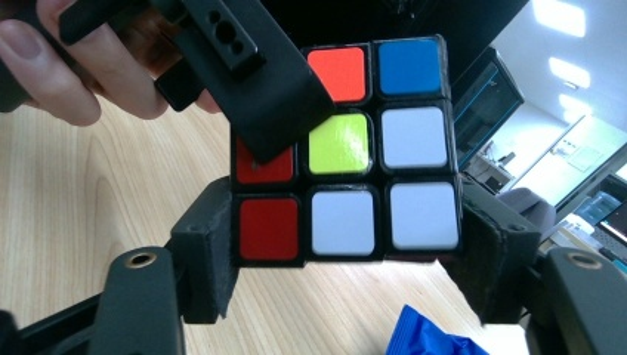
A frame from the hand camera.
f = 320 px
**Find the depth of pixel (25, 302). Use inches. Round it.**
5 inches.

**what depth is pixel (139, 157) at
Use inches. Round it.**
10 inches.

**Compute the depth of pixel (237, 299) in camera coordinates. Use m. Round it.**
0.20 metres.

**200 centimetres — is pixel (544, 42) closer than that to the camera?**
No.

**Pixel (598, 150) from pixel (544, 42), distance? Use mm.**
1494 millimetres.

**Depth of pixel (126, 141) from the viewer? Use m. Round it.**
0.27 metres.

